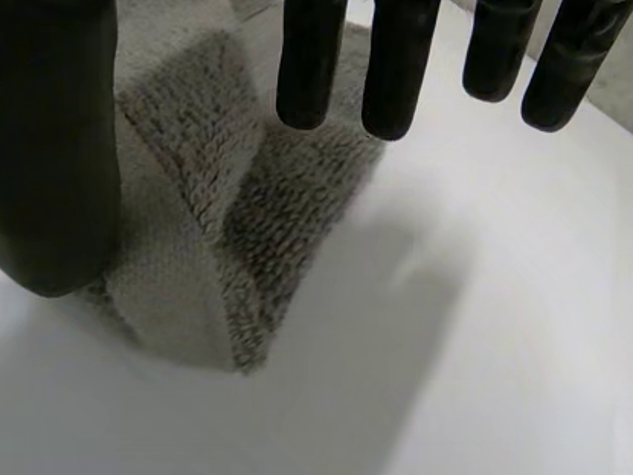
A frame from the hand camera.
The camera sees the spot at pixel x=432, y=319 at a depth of 21 cm.
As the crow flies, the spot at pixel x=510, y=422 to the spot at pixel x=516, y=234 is 12 cm.
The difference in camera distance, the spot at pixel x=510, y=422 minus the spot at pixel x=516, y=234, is -9 cm.
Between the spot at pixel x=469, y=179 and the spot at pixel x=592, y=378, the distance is 11 cm.
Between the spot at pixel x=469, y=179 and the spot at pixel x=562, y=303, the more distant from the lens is the spot at pixel x=469, y=179.
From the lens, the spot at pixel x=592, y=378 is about 23 cm away.
